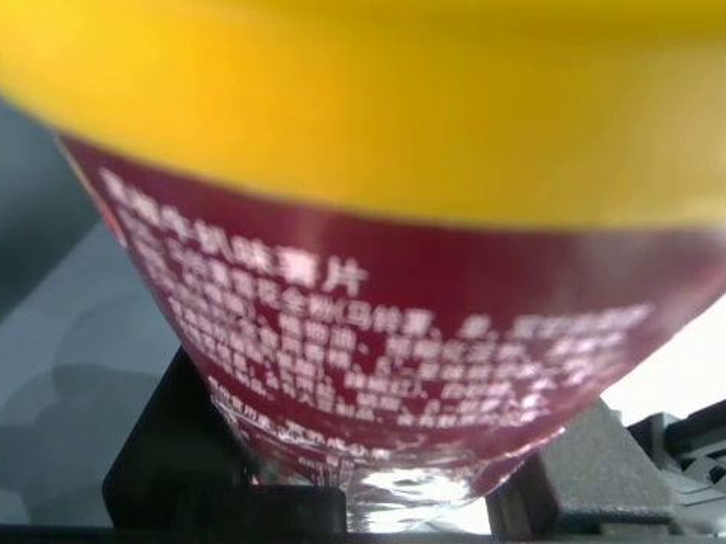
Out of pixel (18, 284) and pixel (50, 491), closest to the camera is pixel (50, 491).
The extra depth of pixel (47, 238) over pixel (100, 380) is 4.1 cm.
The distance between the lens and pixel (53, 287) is 27.1 cm.
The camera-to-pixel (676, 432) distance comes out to 28.1 cm.
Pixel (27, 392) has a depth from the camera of 23.3 cm.
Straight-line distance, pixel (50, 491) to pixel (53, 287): 11.5 cm.
